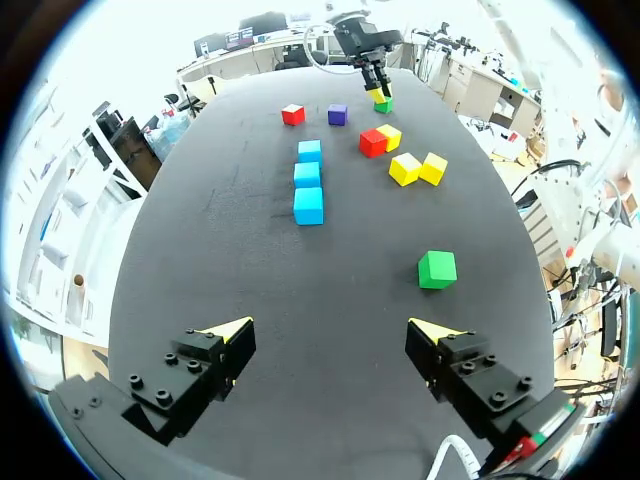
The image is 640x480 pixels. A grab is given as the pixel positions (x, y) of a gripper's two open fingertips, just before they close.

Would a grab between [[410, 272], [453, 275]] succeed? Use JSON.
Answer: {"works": true}

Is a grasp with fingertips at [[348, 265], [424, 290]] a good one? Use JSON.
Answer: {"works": false, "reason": "finger_hits_object"}

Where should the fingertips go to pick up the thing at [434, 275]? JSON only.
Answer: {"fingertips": [[398, 261], [463, 285]]}

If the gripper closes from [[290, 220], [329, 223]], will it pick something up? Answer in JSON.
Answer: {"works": true}

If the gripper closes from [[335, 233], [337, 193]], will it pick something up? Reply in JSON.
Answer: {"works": false, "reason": "misses"}

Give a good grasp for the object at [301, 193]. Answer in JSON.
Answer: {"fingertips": [[289, 211], [332, 210]]}

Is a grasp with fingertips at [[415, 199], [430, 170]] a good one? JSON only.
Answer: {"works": false, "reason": "slips"}

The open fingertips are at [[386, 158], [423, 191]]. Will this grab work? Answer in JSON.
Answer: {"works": true}

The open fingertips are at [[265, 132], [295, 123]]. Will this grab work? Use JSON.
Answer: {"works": false, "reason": "finger_hits_object"}

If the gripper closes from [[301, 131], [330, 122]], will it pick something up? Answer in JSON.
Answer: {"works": false, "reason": "misses"}

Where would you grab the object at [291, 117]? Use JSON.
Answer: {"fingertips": [[282, 124], [310, 116]]}

